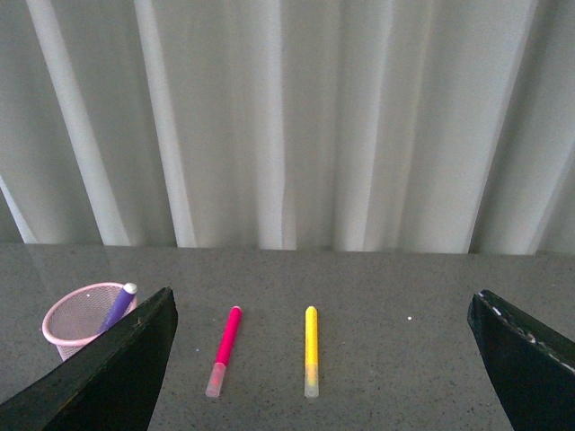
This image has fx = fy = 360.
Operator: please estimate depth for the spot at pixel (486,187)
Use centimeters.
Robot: around 58 centimeters
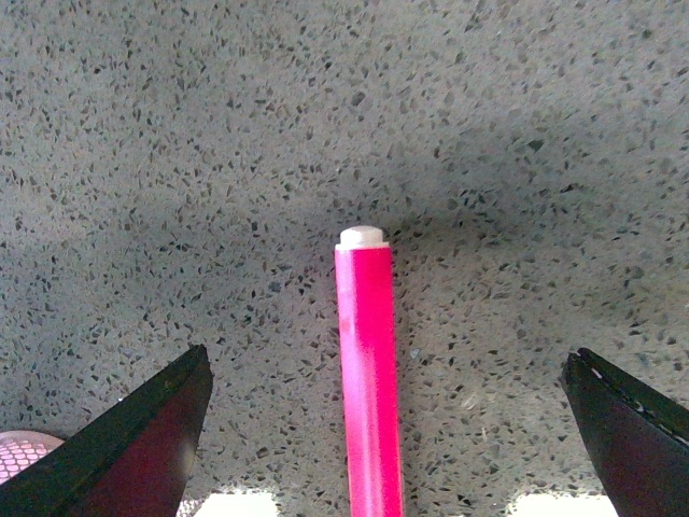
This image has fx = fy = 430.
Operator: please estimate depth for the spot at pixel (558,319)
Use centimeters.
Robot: around 12 centimeters
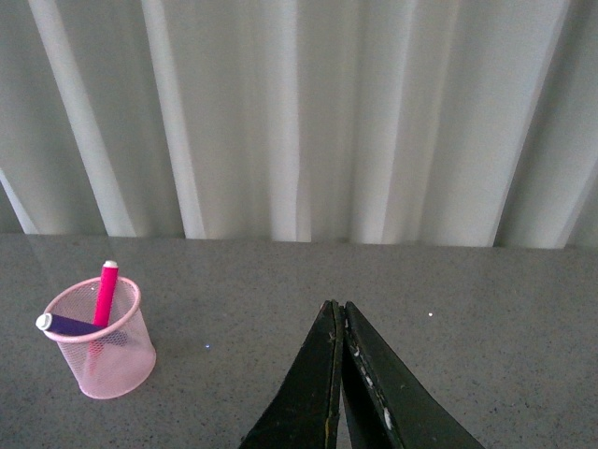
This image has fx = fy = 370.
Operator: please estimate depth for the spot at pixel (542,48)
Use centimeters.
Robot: around 45 centimeters
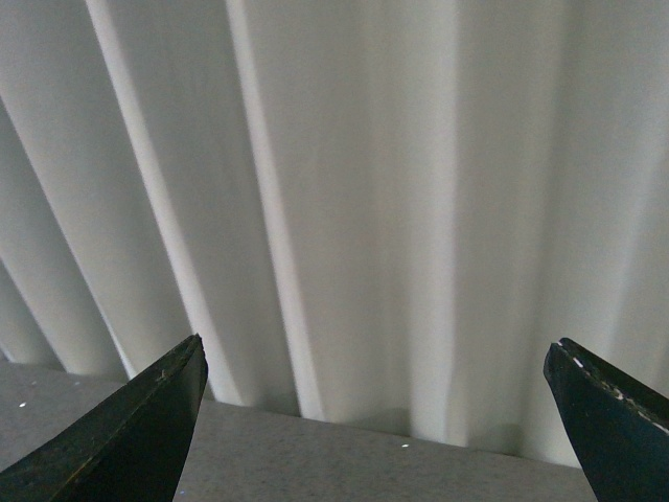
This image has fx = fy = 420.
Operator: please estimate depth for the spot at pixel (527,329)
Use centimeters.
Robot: around 46 centimeters
